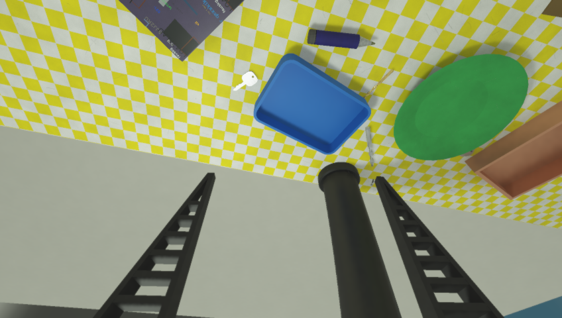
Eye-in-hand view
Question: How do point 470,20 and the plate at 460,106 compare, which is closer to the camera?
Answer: Point 470,20.

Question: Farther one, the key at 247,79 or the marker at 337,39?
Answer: The key.

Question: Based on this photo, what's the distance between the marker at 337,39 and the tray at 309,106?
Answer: 11.5 centimeters.

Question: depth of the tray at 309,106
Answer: 41.2 centimeters.

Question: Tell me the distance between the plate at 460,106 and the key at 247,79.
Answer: 36.9 centimeters.

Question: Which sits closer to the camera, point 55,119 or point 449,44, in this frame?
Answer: Point 449,44.

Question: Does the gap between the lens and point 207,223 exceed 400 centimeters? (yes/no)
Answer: No.

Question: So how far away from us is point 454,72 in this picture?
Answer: 36.6 centimeters.

